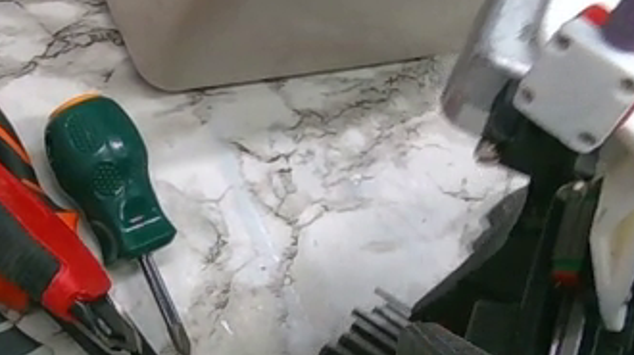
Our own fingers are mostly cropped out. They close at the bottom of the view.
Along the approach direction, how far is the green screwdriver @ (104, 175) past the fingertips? 104mm in the pointing direction.
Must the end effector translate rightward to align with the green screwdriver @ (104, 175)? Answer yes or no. No
